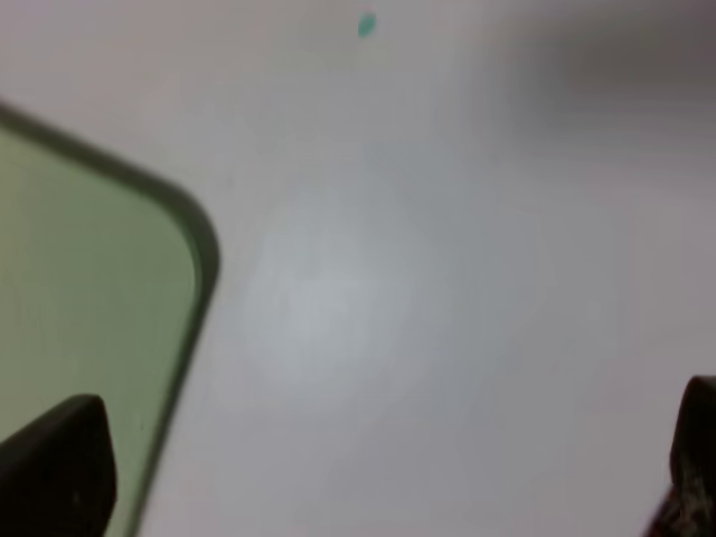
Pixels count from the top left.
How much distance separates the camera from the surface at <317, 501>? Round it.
approximately 33 centimetres

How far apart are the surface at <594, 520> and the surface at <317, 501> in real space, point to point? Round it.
approximately 13 centimetres

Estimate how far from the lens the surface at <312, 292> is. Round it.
approximately 30 centimetres

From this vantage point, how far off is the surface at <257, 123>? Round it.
approximately 29 centimetres

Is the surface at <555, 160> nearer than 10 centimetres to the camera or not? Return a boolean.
false

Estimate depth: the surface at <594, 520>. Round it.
approximately 30 centimetres

